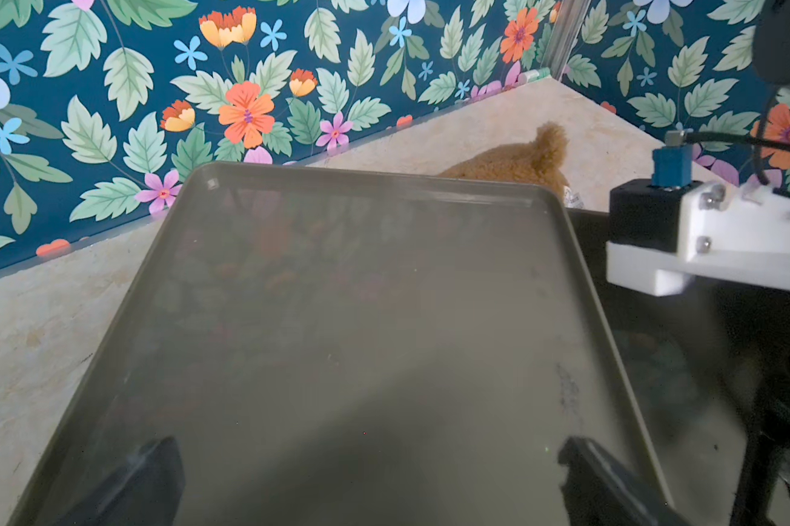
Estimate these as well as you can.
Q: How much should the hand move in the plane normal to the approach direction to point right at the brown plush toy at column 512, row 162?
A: right: 4.8 inches and down: 1.1 inches
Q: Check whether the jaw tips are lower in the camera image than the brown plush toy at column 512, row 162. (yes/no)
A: yes
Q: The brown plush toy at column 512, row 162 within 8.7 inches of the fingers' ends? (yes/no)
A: no
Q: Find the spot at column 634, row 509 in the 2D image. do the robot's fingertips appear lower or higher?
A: higher
